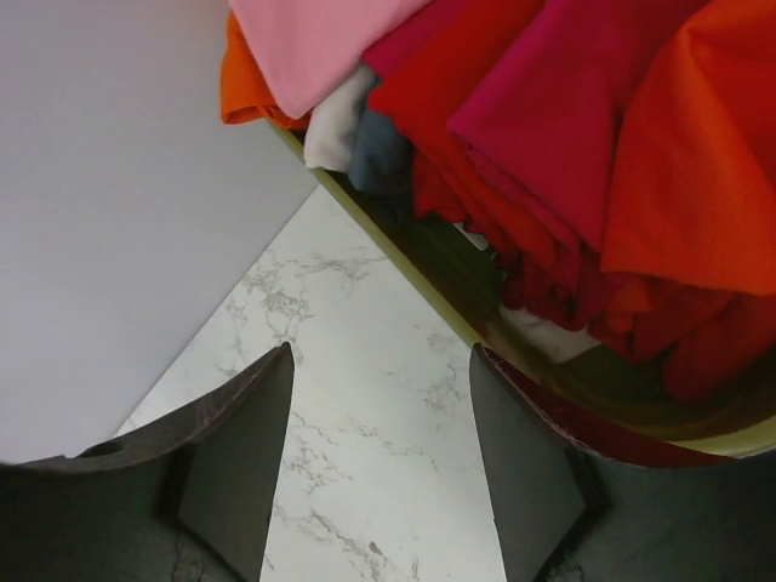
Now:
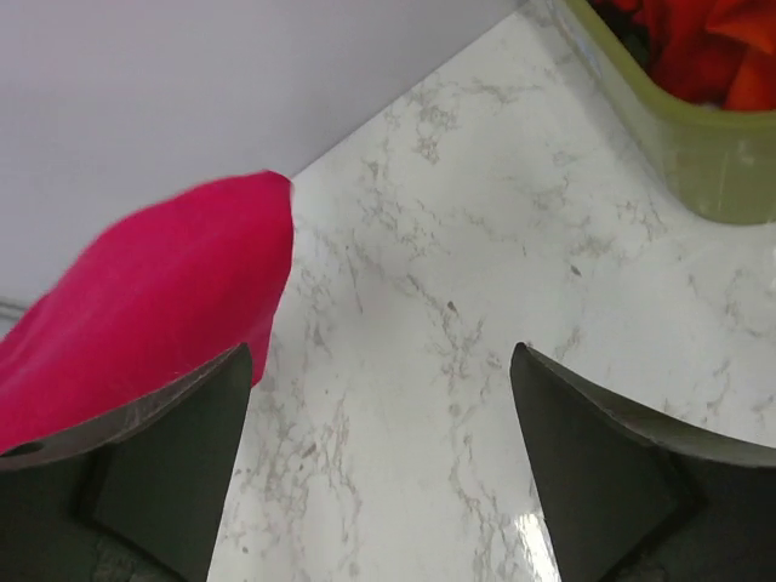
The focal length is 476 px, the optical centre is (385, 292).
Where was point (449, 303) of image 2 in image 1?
[371, 544]
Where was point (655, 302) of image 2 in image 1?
hidden
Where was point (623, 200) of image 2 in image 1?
hidden
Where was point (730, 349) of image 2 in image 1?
hidden
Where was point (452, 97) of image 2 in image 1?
[296, 278]
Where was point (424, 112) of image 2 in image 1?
[270, 299]
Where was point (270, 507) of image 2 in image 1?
out of view
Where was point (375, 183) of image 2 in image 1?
hidden
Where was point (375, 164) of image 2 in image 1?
[233, 371]
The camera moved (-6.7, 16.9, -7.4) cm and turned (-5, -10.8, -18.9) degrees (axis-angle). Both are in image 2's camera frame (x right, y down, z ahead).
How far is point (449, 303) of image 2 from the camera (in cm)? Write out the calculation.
Same point in image 1: (371, 544)
Lens distortion: small
With the camera's turn undone = (371, 544) rotated by (5, 10.8, 18.9) degrees = (387, 490)
Parallax in y = 490 - 303 = 187 px
Pixels from centre = 490 - 292 = 198 px
Depth = (focal length * move down - pixels from centre * move ahead) / parallax = (476 * 16.9 - 198 * (-7.4)) / 187 = (8044.4 - (-1465.2)) / 187 = 9509.6 / 187 = 50.9 cm
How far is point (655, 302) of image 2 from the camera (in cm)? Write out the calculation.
Same point in image 1: hidden, so can't triangulate
Depth by eye: about 39.1 cm
